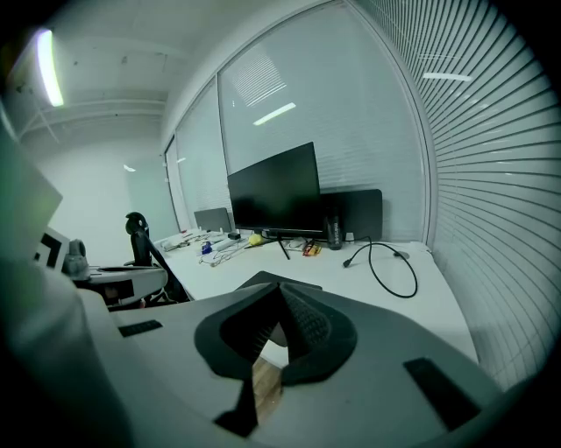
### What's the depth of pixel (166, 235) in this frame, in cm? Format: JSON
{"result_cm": 218}

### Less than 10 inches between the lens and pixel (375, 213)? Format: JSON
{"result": false}

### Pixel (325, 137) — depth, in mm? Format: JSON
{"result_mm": 582}

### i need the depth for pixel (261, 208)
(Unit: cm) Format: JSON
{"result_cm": 68}

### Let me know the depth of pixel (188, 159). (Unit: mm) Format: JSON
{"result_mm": 1418}

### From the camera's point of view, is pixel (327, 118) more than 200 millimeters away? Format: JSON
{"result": true}

